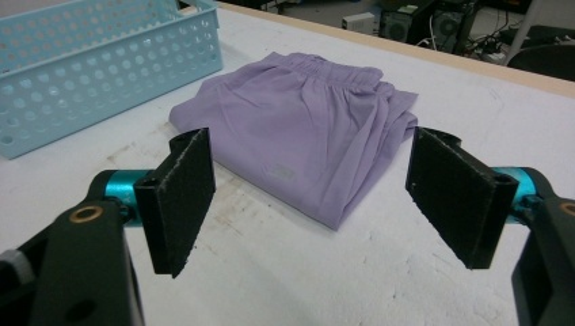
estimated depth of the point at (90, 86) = 12.6 inches
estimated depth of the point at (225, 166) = 10.7 inches
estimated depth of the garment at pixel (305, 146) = 11.0 inches
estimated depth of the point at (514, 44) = 55.6 inches
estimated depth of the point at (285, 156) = 10.9 inches
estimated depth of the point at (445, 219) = 3.6 inches
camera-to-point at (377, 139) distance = 10.3 inches
